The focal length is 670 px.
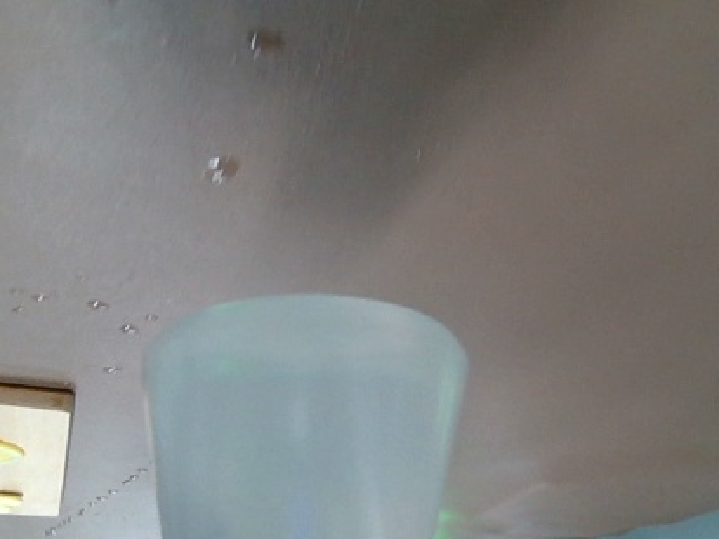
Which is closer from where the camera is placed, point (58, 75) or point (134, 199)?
point (58, 75)

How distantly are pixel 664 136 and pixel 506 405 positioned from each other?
0.309m

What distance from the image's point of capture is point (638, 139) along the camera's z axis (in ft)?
0.931

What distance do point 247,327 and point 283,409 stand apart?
0.016 metres

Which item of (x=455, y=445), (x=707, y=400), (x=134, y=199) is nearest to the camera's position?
(x=134, y=199)

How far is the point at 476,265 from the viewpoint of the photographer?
14.26 inches

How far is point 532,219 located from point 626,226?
0.050 metres

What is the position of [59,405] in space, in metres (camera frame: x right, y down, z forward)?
(-0.212, 0.097, 0.470)

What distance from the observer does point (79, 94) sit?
0.824ft

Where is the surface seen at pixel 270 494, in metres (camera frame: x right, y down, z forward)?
(-0.014, 0.035, 0.104)

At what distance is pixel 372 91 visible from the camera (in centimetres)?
25.6

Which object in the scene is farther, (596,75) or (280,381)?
(596,75)

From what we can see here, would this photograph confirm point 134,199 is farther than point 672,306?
No

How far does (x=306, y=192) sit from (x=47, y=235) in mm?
129

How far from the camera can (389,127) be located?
0.893 ft

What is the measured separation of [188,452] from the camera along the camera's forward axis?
11.2 centimetres

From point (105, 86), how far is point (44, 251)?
121mm

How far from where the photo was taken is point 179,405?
116mm

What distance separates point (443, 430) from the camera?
114mm

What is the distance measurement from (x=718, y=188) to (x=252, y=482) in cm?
28.7

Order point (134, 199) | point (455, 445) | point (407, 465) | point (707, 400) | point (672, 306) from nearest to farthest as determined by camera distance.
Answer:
point (407, 465), point (134, 199), point (672, 306), point (707, 400), point (455, 445)

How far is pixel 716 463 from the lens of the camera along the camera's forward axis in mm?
722

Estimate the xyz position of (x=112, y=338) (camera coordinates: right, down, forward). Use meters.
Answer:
(-0.153, 0.043, 0.415)
